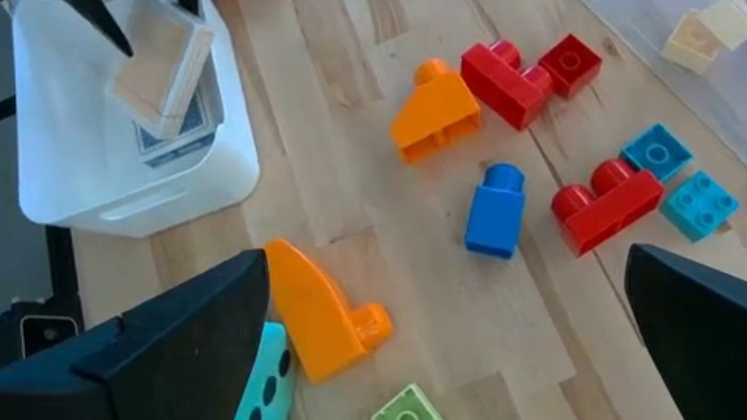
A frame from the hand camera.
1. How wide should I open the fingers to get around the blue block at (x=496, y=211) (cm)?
Approx. 3 cm.
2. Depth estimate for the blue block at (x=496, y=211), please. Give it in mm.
Approx. 325 mm.
